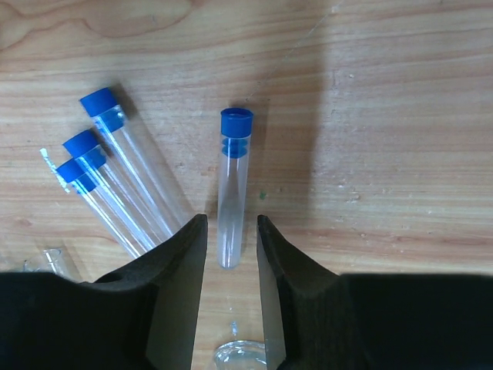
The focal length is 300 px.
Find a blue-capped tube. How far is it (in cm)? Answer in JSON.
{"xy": [236, 119], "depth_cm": 11.8}
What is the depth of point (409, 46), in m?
0.11
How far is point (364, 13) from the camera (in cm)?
10.5
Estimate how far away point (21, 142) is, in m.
0.15
